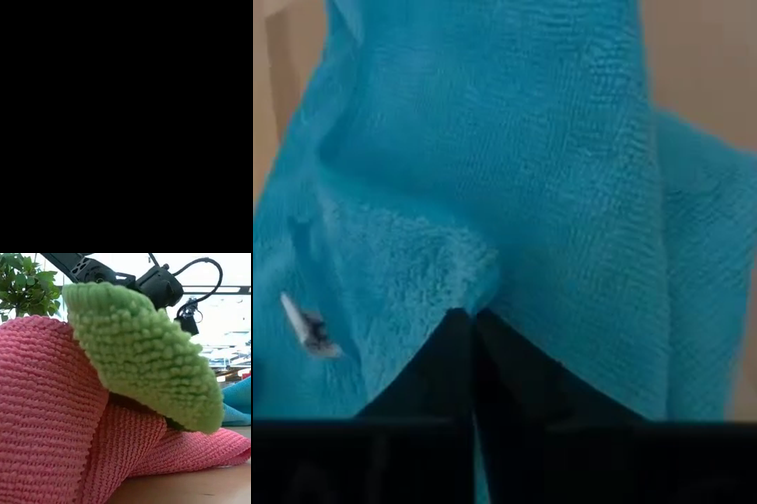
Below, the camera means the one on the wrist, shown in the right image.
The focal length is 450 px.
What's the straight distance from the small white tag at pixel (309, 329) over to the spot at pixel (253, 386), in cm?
Approx. 3.2 cm.
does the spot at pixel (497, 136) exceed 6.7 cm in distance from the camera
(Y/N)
Y.
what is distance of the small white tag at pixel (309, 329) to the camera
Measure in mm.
Approx. 146 mm.
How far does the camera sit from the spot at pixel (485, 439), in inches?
Approx. 3.4 in.
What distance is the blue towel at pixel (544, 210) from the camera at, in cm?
Approx. 12.8 cm.
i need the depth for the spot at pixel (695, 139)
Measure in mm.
Approx. 142 mm.
